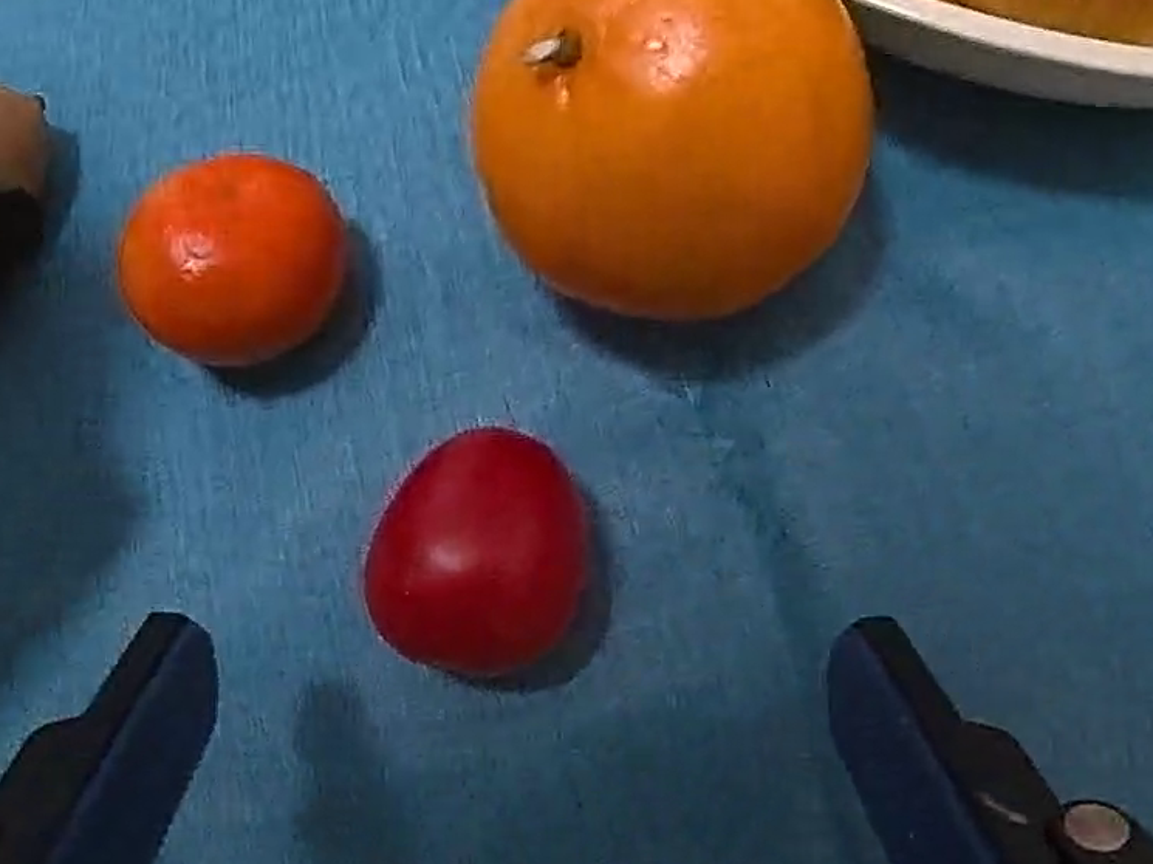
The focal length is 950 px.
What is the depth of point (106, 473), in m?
0.171
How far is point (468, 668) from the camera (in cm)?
13.1
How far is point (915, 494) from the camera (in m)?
0.138
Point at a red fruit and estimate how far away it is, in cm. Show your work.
Location: (477, 552)
Opposite edges: (441, 669), (525, 434)
Size in pixels = sqrt((525 - 441)^2 + (669 - 434)^2) = 250 px
True size: about 3.5 cm
Distance = focal length * true size / size in pixels = 950 * 3.5 / 250 = 13.3 cm
